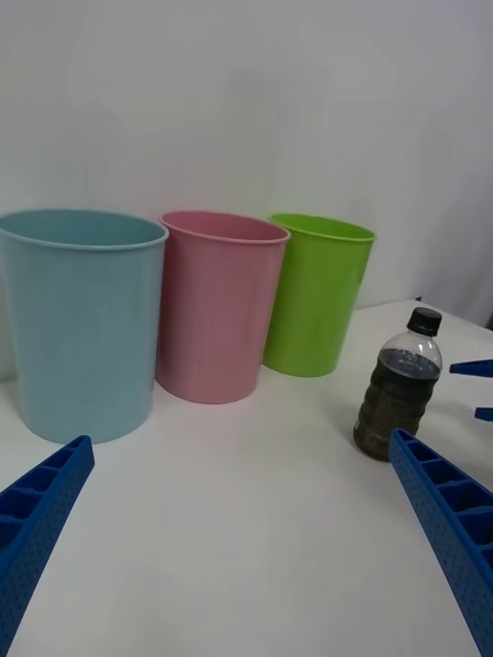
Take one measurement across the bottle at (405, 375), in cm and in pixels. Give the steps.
Real size ≈ 17.4 cm
Opposite edges: (377, 458), (428, 309)
Size in the image = sqrt((428 - 377)^2 + (458 - 309)^2) = 157 px
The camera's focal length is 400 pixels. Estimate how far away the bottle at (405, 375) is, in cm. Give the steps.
Depth = focal length * real size / size in the image = 400 * 17.4 / 157 = 44.3 cm
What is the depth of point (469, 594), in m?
0.090
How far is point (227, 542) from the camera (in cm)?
33.4
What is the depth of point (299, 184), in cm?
66.0
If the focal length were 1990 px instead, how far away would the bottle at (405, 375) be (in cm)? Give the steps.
Depth = focal length * real size / size in the image = 1990 * 17.4 / 157 = 220.5 cm
